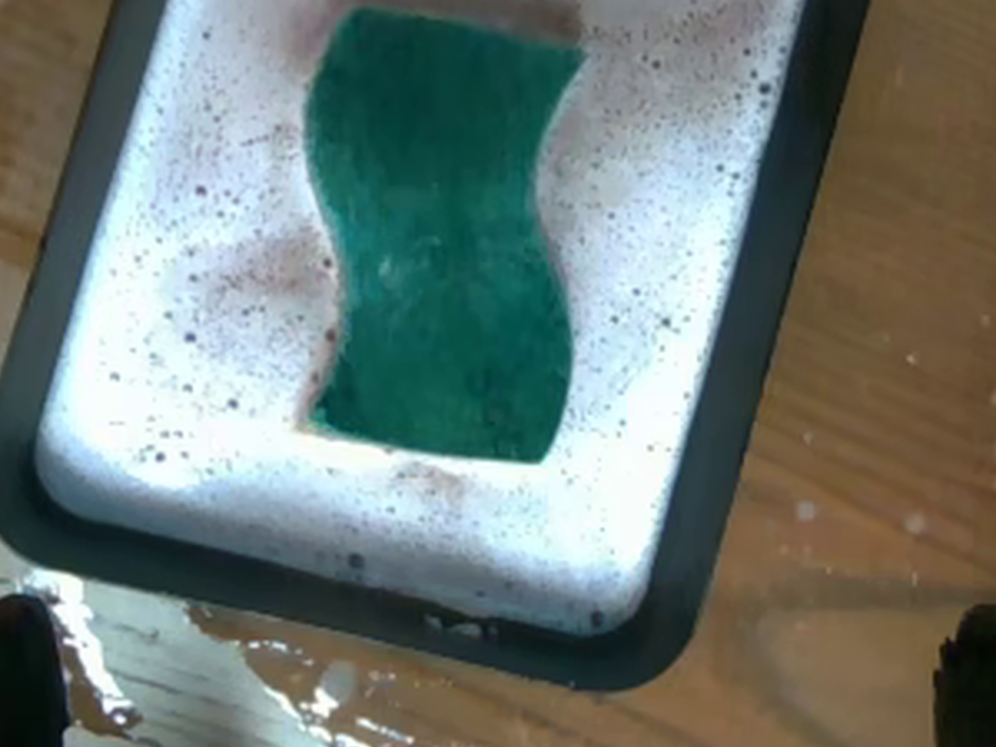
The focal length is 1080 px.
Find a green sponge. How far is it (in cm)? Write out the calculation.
Location: (439, 91)
Endpoints: (434, 448), (444, 20)
Apparent size = √((444 − 434)² + (448 − 20)²) = 428 px
Real size ≈ 11.1 cm
Depth = focal length × real size ÷ apparent size = 1080 × 11.1 ÷ 428 = 28.0 cm
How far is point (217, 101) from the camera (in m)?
0.29
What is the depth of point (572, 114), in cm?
30.6
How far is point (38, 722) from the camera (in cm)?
9.2
